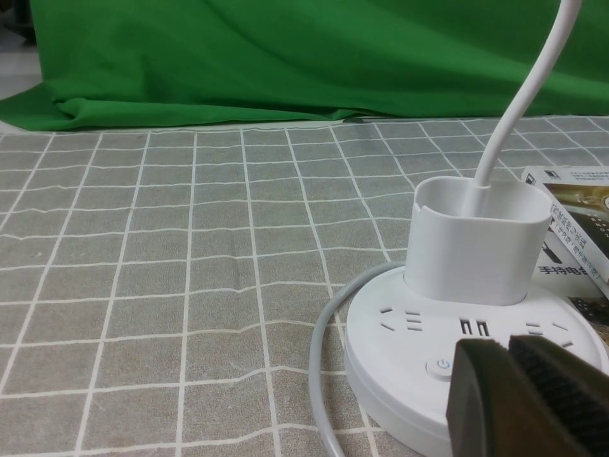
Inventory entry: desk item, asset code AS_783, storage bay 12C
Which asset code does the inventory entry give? AS_783
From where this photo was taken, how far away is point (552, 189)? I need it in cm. Roughly 41.8 centimetres from the viewpoint.
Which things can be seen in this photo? A white lamp-like device with a grey cable, a printed box, a checked tabletop, a green cloth and part of a dark gripper are in view.
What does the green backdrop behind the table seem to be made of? Fabric or cloth
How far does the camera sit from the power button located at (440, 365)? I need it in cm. 29.3 centimetres, roughly.
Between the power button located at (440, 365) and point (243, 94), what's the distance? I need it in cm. That's roughly 41.6 centimetres.
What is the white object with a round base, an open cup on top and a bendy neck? It looks like a white desk lamp with a built-in holder.
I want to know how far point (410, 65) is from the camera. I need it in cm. Roughly 60.2 centimetres from the viewpoint.
